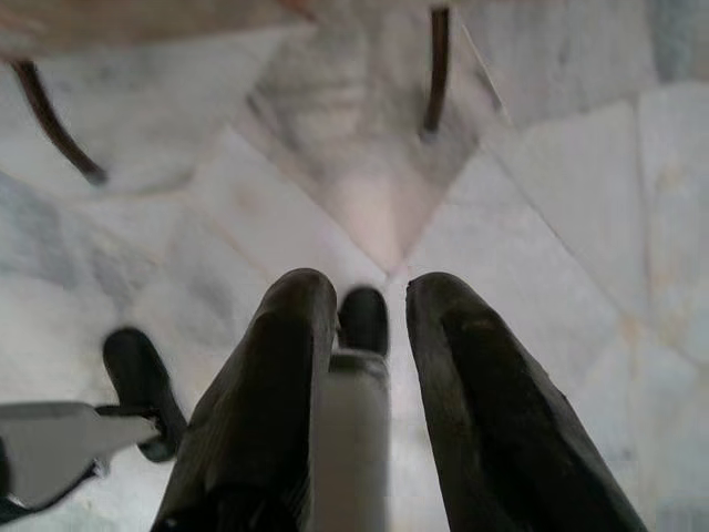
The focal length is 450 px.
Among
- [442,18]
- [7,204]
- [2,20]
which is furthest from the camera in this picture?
[7,204]

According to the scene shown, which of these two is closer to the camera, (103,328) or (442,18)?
(442,18)

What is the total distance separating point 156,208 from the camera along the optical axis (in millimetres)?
632

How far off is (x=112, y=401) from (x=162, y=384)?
84 mm

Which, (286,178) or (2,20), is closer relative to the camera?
(2,20)

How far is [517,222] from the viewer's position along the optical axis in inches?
25.28

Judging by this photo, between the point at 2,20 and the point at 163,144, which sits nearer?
the point at 2,20

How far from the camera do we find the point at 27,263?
0.628 m

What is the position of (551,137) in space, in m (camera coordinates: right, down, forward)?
(0.283, -0.172, 0.637)

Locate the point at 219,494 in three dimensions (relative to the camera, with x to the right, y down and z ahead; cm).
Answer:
(-2.1, 3.7, 6.8)

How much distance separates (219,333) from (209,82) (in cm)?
35.7

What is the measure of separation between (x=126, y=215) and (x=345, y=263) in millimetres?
318

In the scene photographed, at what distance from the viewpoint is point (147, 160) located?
62.9 cm

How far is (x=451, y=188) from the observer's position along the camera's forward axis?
638 mm

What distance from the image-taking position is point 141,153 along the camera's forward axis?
0.628 m

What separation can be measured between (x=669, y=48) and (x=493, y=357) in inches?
30.80

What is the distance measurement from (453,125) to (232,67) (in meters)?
0.325

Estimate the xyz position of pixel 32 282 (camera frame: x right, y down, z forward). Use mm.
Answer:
(-460, 35, 629)

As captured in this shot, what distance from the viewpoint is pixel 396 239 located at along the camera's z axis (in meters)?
0.642

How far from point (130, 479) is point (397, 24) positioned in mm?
760

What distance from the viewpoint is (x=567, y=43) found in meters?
0.630

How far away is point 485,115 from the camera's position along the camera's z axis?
0.633 metres

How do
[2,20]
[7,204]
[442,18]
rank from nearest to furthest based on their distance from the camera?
[2,20]
[442,18]
[7,204]
